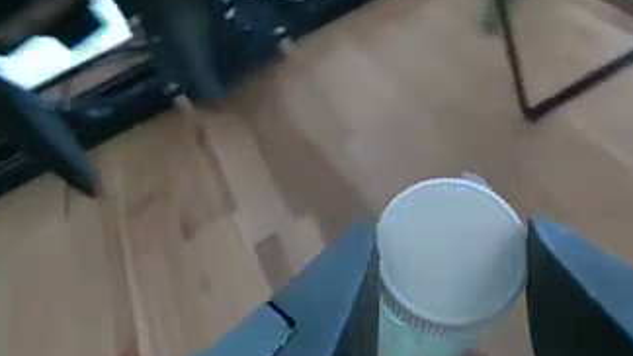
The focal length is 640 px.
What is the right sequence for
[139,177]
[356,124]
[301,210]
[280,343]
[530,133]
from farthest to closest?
[139,177]
[356,124]
[301,210]
[530,133]
[280,343]

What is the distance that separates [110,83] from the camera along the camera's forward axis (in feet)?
2.121

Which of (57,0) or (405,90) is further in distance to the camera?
(405,90)

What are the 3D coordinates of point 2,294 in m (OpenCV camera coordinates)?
(-0.230, 0.085, 0.507)

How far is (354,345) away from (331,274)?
0.037 ft

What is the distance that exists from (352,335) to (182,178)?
0.464m

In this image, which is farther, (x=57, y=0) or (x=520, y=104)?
(x=520, y=104)

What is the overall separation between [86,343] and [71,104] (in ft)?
0.828

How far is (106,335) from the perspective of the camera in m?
0.434

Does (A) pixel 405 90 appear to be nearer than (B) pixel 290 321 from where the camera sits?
No

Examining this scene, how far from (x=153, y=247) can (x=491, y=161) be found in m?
0.250

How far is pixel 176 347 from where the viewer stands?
1.327 feet

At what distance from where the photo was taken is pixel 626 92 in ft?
1.323

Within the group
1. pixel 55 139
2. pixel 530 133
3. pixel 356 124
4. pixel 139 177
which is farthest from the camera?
pixel 139 177

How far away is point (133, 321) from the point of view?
43.5 cm

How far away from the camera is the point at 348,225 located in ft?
1.380

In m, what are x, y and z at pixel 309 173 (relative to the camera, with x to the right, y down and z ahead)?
(-0.004, -0.004, 0.471)

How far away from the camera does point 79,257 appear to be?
50.3cm

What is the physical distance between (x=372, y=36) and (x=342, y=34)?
0.111ft

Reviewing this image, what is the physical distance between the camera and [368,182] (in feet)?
1.448

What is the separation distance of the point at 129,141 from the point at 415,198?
0.521 meters

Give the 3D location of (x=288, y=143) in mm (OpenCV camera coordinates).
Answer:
(-21, -27, 505)

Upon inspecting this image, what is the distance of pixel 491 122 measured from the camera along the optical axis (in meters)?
0.434
